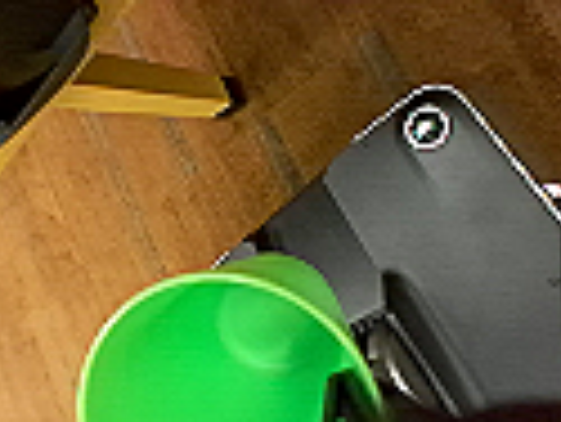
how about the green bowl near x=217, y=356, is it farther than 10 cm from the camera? Yes
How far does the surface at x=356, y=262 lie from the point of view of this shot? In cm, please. 61.3
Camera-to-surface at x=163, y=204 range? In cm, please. 126.5
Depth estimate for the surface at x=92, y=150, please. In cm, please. 141.4
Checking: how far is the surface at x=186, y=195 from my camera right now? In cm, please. 120.5
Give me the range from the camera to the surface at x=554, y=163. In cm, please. 65.1
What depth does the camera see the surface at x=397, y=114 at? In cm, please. 52.8
